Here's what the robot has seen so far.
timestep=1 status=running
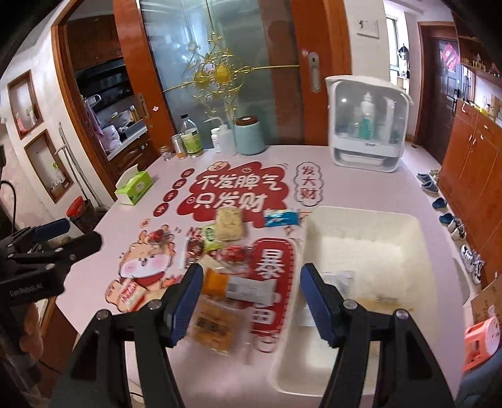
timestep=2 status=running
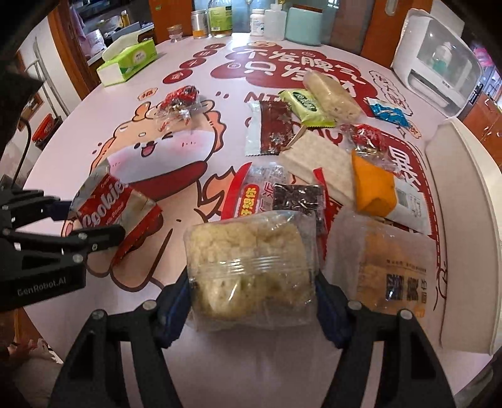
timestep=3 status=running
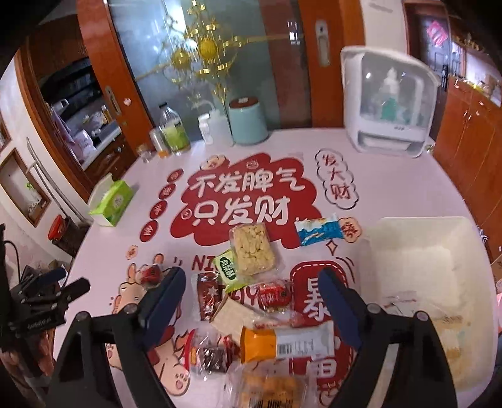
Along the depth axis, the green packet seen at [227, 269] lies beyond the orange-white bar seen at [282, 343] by 98 millimeters.
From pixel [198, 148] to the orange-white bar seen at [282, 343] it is 605 millimeters.
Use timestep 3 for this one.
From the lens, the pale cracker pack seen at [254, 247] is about 295 millimeters away.
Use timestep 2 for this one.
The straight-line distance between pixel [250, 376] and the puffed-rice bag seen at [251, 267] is 90 millimeters.
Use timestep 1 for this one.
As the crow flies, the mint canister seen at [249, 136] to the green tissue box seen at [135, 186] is 451 millimeters.
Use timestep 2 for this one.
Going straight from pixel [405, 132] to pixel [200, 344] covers 383 millimeters.
